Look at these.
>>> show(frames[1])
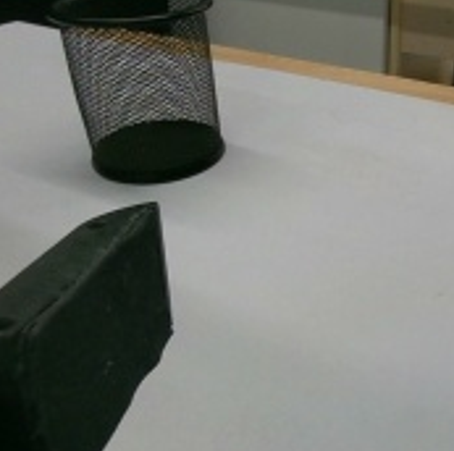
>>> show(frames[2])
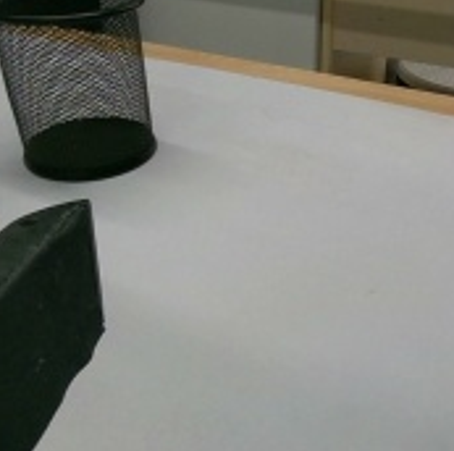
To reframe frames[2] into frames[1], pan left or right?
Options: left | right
left
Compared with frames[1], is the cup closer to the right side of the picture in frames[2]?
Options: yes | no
no
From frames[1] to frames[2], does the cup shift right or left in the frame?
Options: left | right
left
